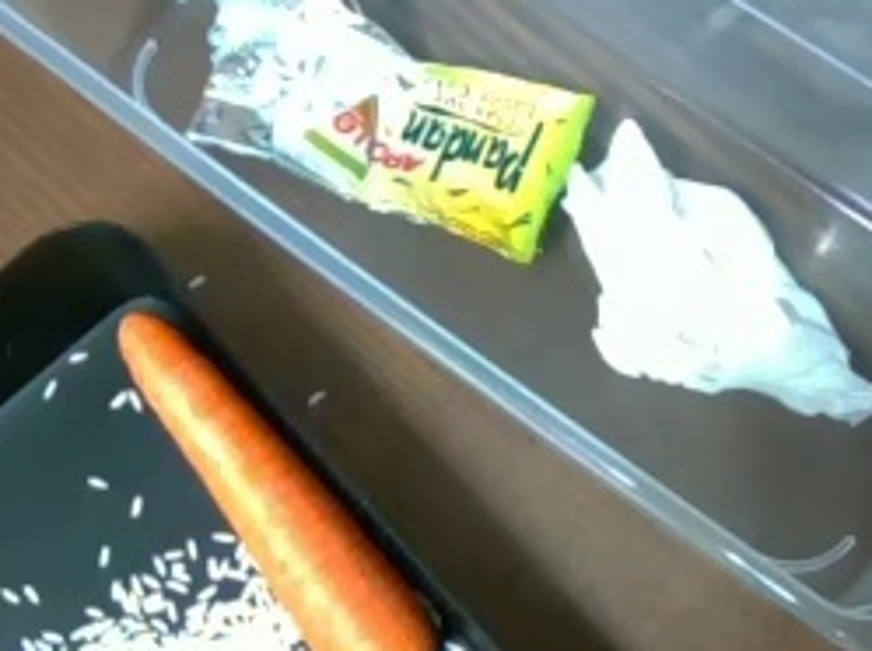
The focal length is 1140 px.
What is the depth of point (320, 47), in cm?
35.3
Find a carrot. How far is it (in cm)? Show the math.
Position in the image: (348, 600)
Endpoints: (234, 527), (308, 467)
Span in pixels = sqrt((308 - 234)^2 + (527 - 467)^2) = 95 px
Actual span ≈ 2.7 cm
Distance = focal length * actual span / span in pixels = 1140 * 2.7 / 95 = 32.4 cm
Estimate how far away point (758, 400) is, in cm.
34.4
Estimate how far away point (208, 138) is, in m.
0.366
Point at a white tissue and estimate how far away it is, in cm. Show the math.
Position in the image: (716, 323)
Endpoints: (613, 365), (771, 250)
Span in pixels = sqrt((771 - 613)^2 + (365 - 250)^2) = 195 px
Actual span ≈ 5.7 cm
Distance = focal length * actual span / span in pixels = 1140 * 5.7 / 195 = 33.3 cm
